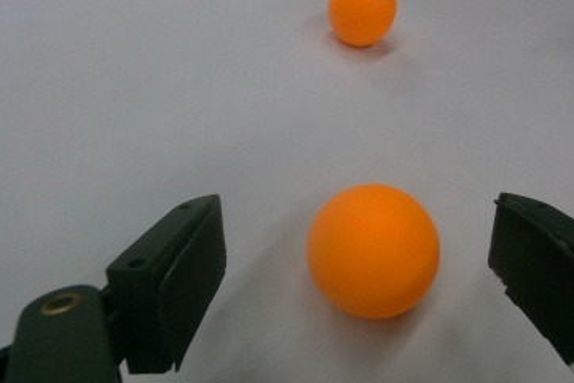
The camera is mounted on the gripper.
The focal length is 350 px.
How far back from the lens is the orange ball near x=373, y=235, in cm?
roughly 8.8 cm
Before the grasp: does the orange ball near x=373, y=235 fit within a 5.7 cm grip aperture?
yes
